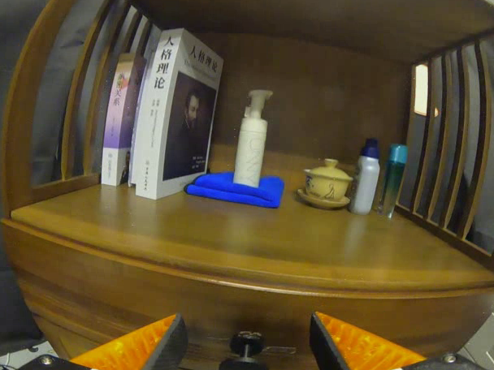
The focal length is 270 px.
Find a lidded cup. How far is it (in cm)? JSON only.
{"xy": [327, 184], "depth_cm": 38.6}
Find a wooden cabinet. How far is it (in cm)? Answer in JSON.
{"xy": [257, 294], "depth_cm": 17.8}
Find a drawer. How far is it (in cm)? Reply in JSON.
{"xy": [101, 301], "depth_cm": 19.2}
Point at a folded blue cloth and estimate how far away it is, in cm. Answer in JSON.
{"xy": [236, 189], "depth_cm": 37.2}
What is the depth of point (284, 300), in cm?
17.8
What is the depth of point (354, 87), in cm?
45.5
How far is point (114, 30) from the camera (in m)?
0.27
